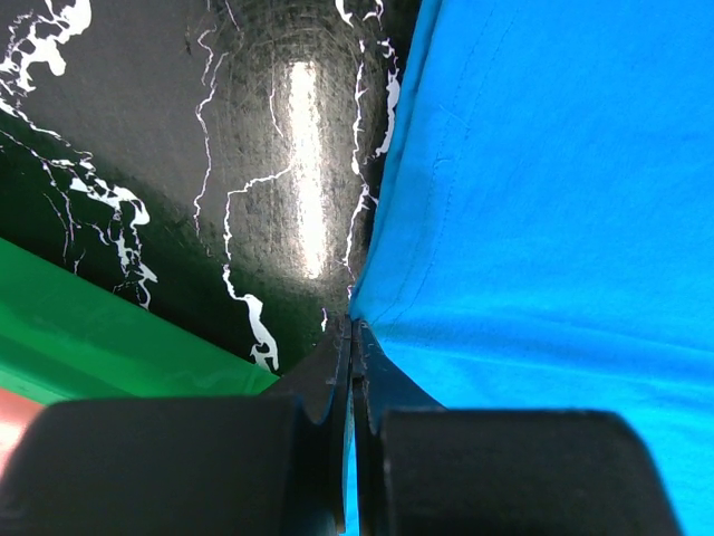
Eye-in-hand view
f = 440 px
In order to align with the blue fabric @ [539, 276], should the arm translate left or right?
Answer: right
